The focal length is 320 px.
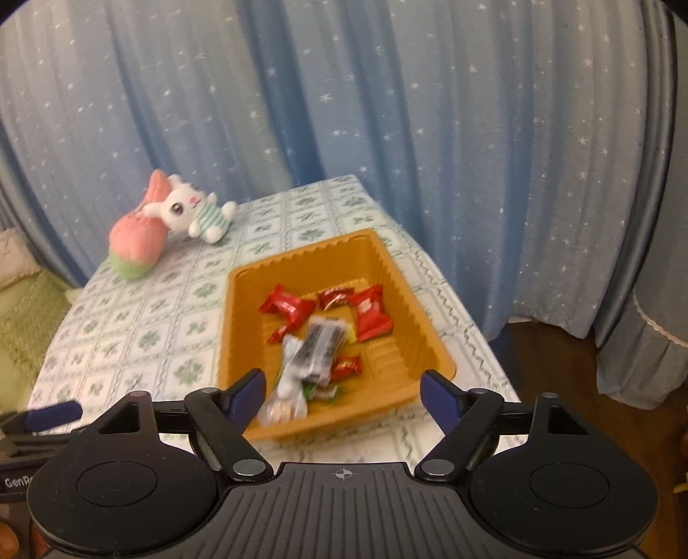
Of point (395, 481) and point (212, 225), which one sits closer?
point (395, 481)

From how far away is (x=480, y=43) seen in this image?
53.0cm

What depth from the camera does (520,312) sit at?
1215 millimetres

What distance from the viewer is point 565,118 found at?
671 millimetres

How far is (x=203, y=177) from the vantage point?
0.858 metres

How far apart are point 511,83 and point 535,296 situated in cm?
84.0

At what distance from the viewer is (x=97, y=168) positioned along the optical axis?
2.689 ft

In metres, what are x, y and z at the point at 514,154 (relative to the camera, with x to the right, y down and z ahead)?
(0.467, -0.391, 0.726)

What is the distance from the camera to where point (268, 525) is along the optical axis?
4.2 centimetres

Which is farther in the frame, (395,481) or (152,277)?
(152,277)

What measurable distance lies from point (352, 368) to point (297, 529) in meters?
0.295

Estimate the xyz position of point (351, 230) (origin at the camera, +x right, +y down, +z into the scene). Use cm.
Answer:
(1.7, -12.1, 57.2)

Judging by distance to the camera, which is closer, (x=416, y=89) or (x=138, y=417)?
(x=138, y=417)

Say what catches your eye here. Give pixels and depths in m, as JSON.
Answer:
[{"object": "red square snack pack", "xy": [369, 312], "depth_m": 0.377}, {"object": "grey bar packet", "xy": [320, 347], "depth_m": 0.334}, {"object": "orange tray", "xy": [228, 326], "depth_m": 0.354}]

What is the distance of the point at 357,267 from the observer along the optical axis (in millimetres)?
460

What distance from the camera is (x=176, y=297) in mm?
533

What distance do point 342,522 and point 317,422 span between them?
0.693 feet

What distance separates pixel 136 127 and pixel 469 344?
1101 mm
